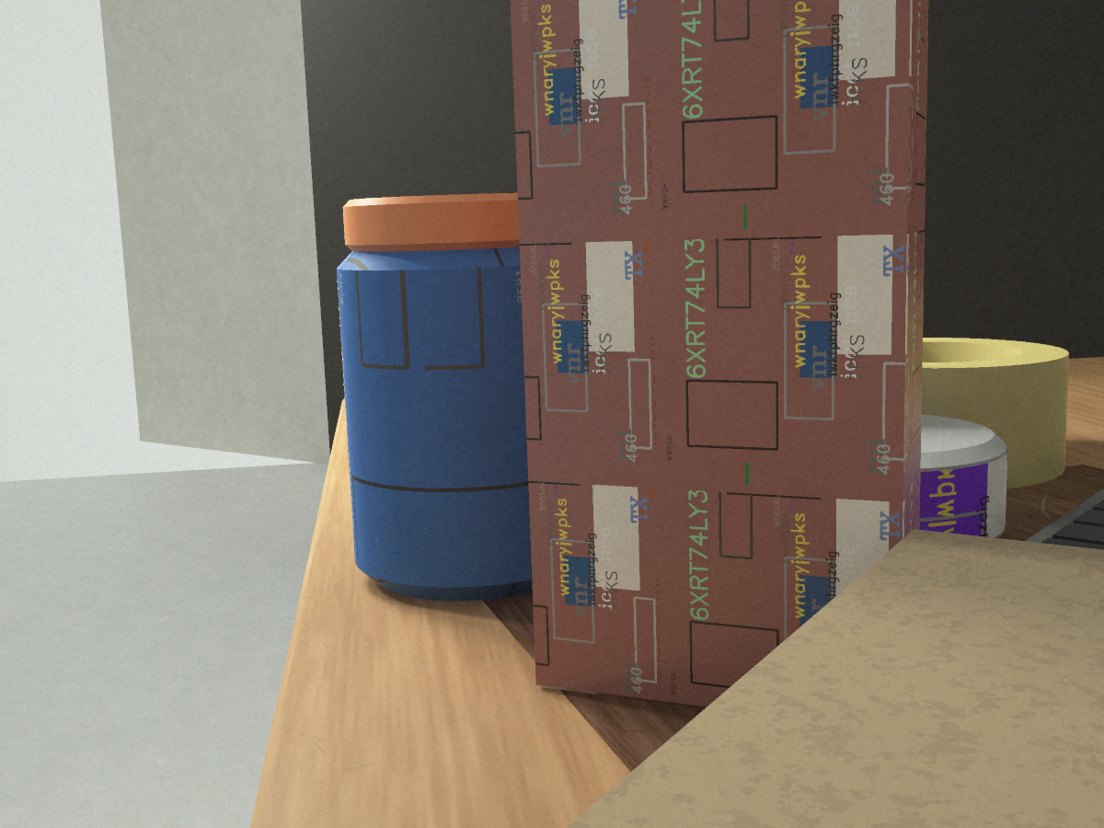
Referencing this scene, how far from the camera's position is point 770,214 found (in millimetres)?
241

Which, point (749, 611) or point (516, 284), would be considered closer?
point (749, 611)

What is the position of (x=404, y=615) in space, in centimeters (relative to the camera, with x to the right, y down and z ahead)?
(-4.2, 5.7, 33.6)

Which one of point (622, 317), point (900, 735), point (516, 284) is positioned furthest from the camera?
point (516, 284)

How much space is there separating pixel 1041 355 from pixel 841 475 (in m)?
0.272

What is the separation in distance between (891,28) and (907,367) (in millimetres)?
66

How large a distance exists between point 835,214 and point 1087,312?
0.672m

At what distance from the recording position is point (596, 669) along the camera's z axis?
10.74 inches

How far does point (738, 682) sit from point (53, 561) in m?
3.624

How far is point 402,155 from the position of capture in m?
0.746

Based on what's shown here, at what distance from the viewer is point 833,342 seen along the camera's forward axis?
0.240m

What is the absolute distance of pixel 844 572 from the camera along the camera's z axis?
24.7 centimetres

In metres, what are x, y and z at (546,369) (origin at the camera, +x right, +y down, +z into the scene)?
(-0.001, -0.010, 0.265)

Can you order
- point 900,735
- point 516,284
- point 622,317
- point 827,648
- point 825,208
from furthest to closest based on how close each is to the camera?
1. point 516,284
2. point 622,317
3. point 825,208
4. point 827,648
5. point 900,735

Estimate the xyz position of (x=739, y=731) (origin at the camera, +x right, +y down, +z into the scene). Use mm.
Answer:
(23, 39, 146)

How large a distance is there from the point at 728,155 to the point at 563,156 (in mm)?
36

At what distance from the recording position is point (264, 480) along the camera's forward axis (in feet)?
14.619

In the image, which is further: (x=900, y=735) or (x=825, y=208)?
(x=825, y=208)

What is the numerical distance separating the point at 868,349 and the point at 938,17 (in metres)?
0.626

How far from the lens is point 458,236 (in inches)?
12.83

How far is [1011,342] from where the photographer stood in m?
0.524

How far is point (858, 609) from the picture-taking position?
18.9cm

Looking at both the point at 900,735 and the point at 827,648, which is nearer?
the point at 900,735
